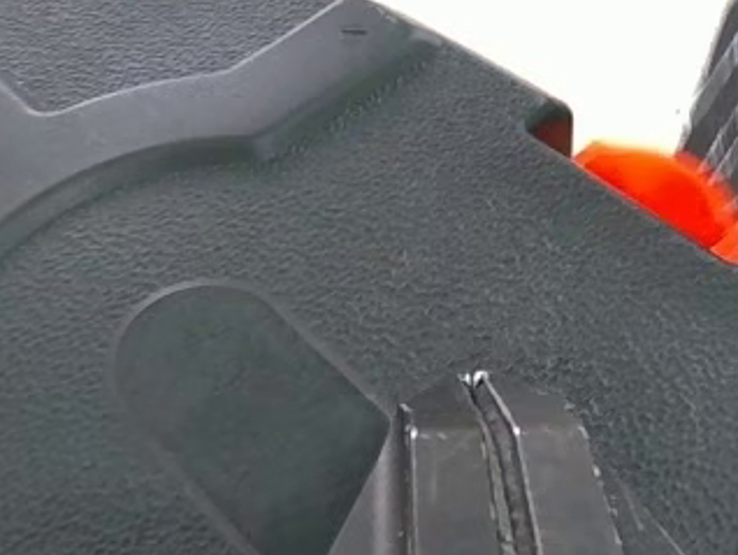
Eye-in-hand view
<question>What is the range offset of the surface at (179, 244) behind the surface at (490, 493)?</question>
<answer>5.6 centimetres.</answer>
<question>Is the surface at (240, 68) more in the foreground than the surface at (154, 400)? Write 1 for yes and 0 for no.</question>
<answer>0</answer>
<question>What is the depth value of the surface at (80, 342)?</question>
<answer>11.5 centimetres from the camera.</answer>
<question>Please verify whether the lens is less than 20 centimetres from the surface at (736, 89). Write 1 for yes and 0 for no.</question>
<answer>1</answer>
